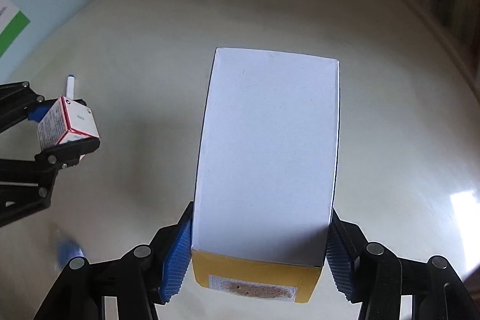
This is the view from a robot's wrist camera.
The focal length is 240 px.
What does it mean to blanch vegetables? Boil briefly, then cool in ice water.
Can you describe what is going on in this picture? A black gripper with blue pads holds a tall white box with a yellow band at its lower end over a plain, pale surface. At the left, another black gripper holds a small red and white box. A bright reflection shows on the right side of the surface.
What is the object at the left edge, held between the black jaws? It is a small red and white box.
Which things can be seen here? A large white and yellow box, a small red and white box, two black grippers with blue pads, and a pale surface.
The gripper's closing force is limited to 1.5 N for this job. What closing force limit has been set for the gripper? The closing force limit is 1.5 N.
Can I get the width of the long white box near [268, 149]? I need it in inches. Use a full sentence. To fit around the long white box near [268, 149], the fingers should spread 2.2 inches.
